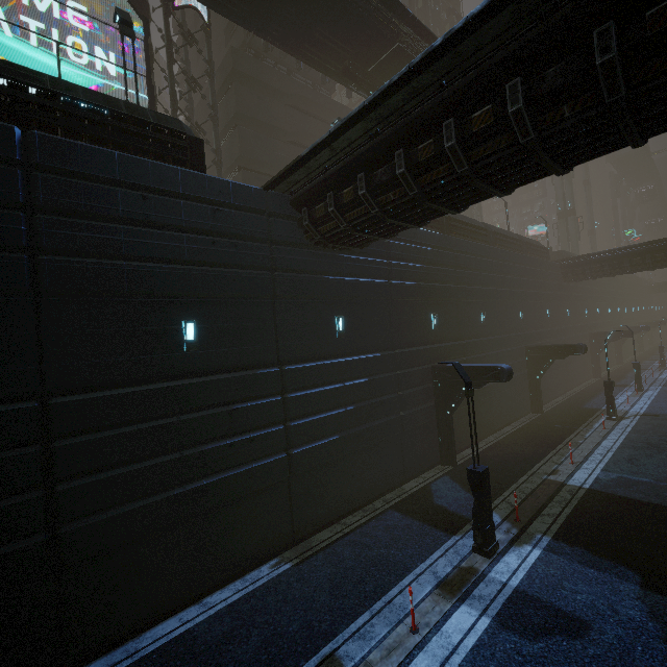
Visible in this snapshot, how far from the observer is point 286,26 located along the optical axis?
1744 cm

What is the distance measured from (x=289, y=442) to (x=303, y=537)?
3.41 m

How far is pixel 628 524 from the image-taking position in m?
10.6

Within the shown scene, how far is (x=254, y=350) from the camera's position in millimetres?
10719

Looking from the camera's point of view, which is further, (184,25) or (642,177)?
(642,177)

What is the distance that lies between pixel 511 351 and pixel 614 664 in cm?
1858

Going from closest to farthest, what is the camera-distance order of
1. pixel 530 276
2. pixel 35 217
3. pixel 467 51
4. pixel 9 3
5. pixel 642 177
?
1. pixel 467 51
2. pixel 35 217
3. pixel 9 3
4. pixel 530 276
5. pixel 642 177

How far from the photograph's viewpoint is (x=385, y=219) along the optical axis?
32.2 feet

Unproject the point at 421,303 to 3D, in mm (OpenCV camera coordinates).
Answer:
(4448, -1500, 16844)

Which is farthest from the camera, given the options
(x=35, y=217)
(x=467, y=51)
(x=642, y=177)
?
(x=642, y=177)

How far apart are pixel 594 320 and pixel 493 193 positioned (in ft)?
133

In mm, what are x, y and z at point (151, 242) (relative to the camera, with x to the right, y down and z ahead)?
(-4789, -2401, 8781)

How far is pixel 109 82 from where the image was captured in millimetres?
17578

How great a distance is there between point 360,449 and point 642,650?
862 centimetres

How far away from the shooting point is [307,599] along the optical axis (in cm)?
868

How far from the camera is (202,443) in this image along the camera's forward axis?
9.47m

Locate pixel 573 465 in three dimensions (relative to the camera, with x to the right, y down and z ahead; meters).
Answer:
(10.92, 5.99, 15.16)

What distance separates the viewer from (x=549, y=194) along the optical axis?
2601 inches

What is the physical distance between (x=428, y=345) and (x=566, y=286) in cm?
2374

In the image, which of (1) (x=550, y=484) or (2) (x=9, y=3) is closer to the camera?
(1) (x=550, y=484)

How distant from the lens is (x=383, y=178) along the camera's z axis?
8.81 m

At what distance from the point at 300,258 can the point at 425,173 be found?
521 cm

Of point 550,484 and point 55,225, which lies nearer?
point 55,225
